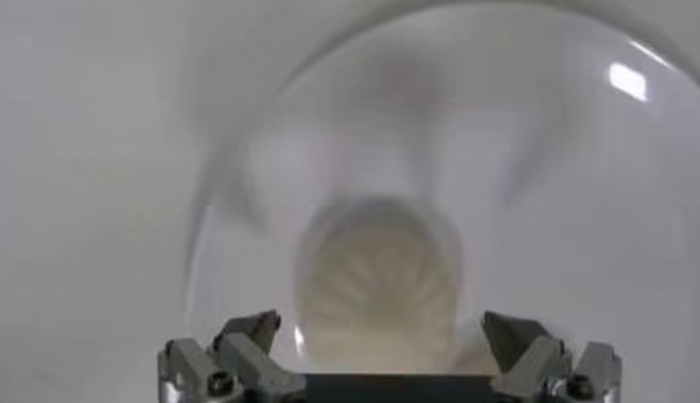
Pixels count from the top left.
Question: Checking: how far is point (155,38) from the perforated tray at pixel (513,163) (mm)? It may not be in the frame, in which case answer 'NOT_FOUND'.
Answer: NOT_FOUND

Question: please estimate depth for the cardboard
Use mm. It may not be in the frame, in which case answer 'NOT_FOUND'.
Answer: NOT_FOUND

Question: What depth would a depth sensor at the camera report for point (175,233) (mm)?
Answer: It's about 284 millimetres away.

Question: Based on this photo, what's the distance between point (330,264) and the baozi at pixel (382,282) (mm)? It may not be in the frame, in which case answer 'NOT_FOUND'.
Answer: Around 29 millimetres.

